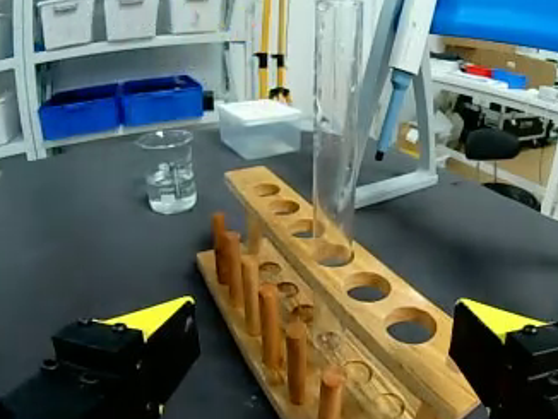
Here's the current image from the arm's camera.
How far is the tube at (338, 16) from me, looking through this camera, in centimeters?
about 13.2 cm
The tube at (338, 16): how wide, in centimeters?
about 1.9 cm
